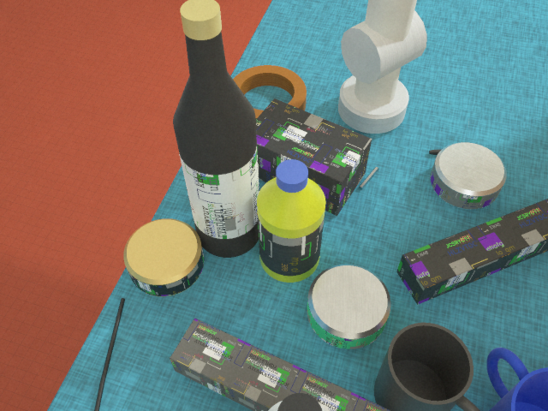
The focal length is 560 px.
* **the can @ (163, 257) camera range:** 0.601 m
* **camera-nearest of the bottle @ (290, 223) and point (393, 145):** the bottle @ (290, 223)
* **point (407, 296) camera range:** 0.610 m
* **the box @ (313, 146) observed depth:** 0.652 m
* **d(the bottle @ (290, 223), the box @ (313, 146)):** 0.149 m
